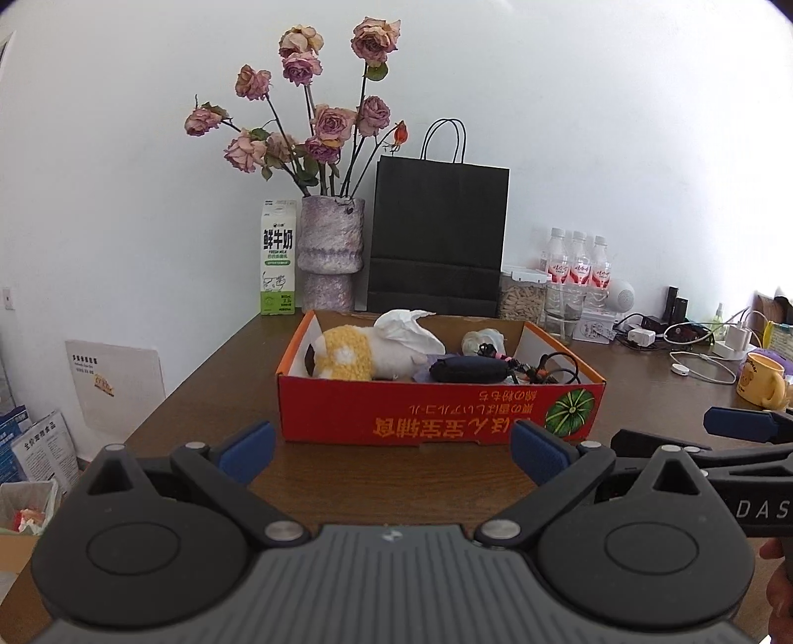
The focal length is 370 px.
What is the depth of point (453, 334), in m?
0.547
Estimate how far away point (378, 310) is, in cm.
71.9
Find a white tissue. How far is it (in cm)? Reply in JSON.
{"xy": [397, 325], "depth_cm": 38.1}
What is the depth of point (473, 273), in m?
0.701
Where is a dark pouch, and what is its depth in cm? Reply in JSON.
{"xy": [480, 370], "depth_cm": 36.7}
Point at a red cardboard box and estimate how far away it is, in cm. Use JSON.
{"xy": [378, 412], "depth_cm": 32.4}
